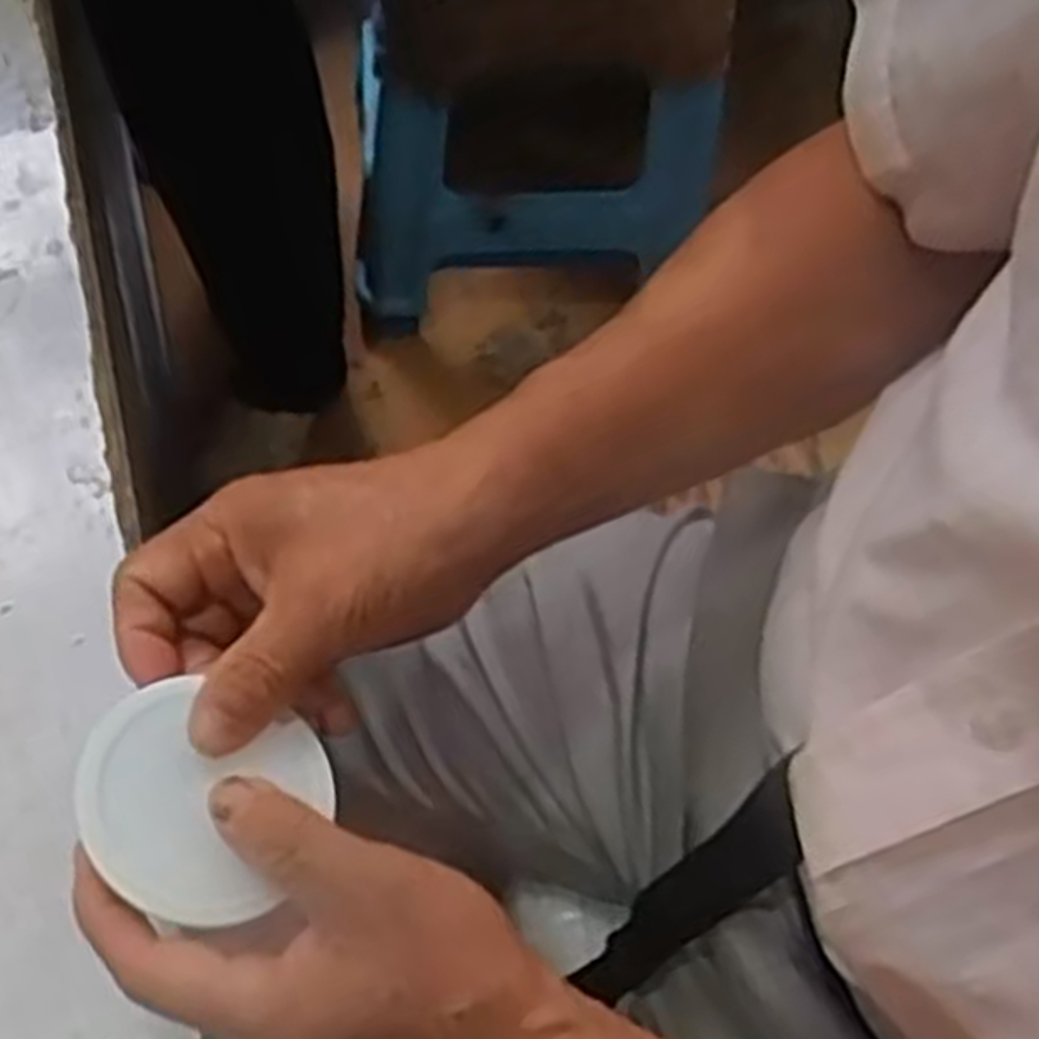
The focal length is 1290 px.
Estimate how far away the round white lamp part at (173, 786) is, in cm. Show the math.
Endpoints: (73, 806), (337, 806)
Real size ≈ 7.5 cm
Apparent size = 337 − 73 = 264 px
Depth = focal length × real size / apparent size = 1290 × 7.5 / 264 = 36.6 cm
